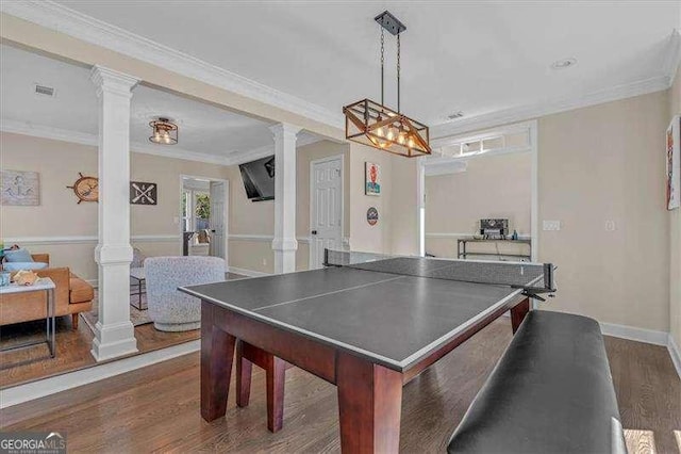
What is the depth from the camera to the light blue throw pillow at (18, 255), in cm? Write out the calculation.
Opposite edges: (4, 255), (31, 255)
Real span across the line of sight ≈ 32.4 cm
Apparent span = 31 - 4 = 27 px
Focal length ≈ 330 px
Distance from the camera = focal length * real span / apparent span = 330 * 32.4 / 27 = 396.0 cm
